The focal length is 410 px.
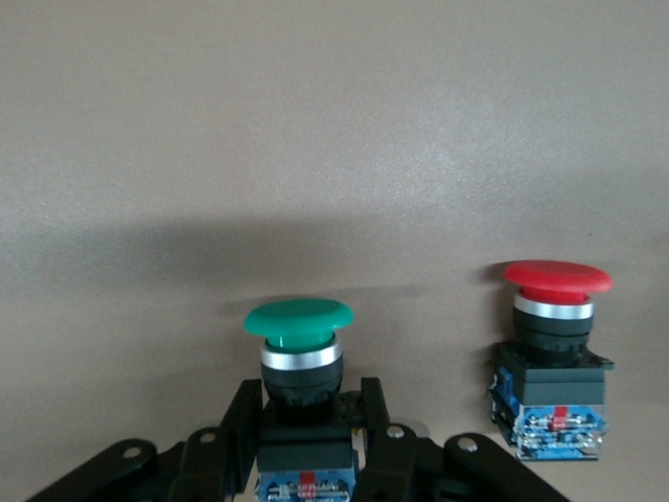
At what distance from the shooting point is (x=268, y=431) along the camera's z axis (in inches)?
5.26

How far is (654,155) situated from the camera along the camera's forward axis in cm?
17.3

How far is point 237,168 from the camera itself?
0.171m

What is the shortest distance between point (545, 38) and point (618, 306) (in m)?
0.121

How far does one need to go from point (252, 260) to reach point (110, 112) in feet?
0.281

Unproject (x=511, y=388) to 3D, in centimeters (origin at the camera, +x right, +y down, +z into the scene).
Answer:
(7.1, 5.5, 16.4)

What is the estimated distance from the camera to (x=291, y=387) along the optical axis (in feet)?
0.441

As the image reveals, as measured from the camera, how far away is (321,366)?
0.135 m

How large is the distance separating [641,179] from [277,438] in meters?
0.183

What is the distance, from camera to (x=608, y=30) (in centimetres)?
16.7

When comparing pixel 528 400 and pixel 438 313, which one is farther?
pixel 438 313

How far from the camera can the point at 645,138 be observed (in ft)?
0.566

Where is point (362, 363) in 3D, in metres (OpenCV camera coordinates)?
(0.011, 0.050, 0.181)

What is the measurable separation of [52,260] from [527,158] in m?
0.210

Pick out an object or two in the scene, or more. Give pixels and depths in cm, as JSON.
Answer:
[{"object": "red-capped button", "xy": [555, 345], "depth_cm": 15.7}, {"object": "green button", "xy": [300, 324], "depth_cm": 13.6}]

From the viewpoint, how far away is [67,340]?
0.178 m
